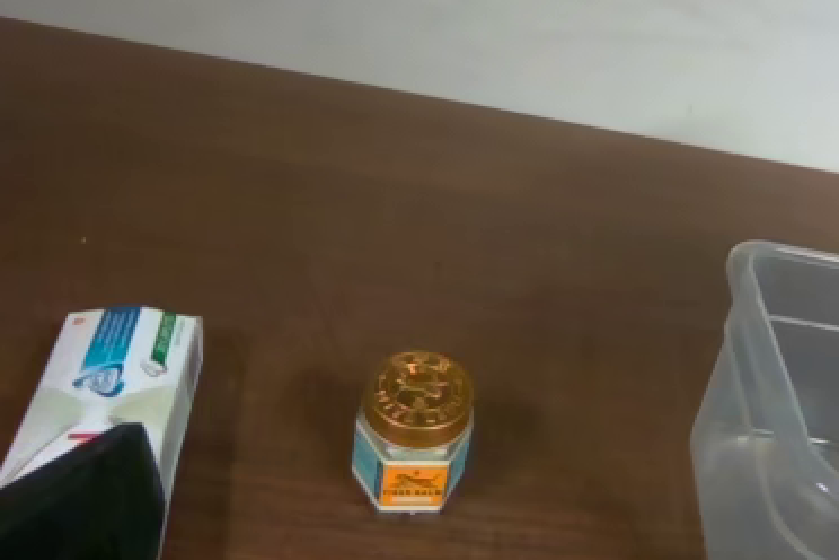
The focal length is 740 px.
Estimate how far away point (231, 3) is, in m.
0.59
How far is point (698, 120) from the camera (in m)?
0.62
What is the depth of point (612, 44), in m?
0.60
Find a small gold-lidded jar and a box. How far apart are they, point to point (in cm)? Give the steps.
Small gold-lidded jar: at (416, 409), depth ≈ 25.6 cm
Box: at (125, 364), depth ≈ 27.4 cm
Gap across the image ≈ 11.3 cm
Depth gap = 27.4 − 25.6 = 1.8 cm
Distance = √(gap across the image² + depth gap²) = √(11.3² + 1.8²) = 11.4 cm
